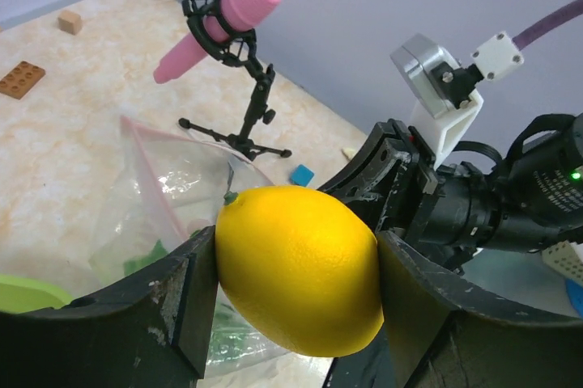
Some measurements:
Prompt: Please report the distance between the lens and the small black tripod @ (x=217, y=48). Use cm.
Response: 37.6 cm

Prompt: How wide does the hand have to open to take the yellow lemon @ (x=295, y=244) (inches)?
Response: 2.3 in

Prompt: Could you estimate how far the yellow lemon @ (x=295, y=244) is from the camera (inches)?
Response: 4.7 in

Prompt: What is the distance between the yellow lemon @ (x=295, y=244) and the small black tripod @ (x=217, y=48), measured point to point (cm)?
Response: 32.2 cm

